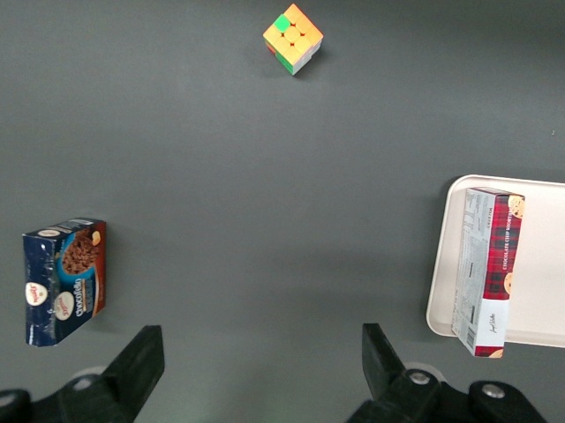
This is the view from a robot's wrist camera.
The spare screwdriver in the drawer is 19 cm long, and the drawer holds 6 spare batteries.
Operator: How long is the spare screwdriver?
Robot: 19 cm
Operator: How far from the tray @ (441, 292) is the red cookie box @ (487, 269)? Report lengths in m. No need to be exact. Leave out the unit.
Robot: 0.11
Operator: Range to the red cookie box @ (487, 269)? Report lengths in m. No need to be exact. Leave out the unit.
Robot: 0.46
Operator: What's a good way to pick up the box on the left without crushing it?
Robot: Grip its narrow sides gently.
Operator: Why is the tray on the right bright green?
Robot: The tray isn't green; it's a pale off-white.
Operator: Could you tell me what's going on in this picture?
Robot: A dark gripper faces a grey surface with a dark blue box, a colourful puzzle cube, and a pale tray with a red and white box in it.
